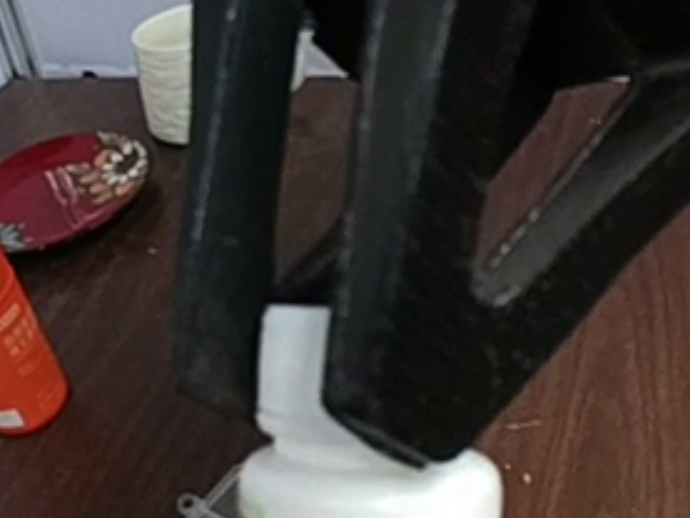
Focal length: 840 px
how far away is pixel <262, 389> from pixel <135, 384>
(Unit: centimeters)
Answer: About 39.1 centimeters.
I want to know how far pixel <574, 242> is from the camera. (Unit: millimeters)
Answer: About 83 millimeters.
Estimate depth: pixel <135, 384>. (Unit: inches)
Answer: About 17.9 inches.
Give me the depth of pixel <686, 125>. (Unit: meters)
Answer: About 0.089 meters.
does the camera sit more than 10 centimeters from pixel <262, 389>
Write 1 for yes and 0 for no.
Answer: 0
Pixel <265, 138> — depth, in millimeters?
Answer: About 104 millimeters.
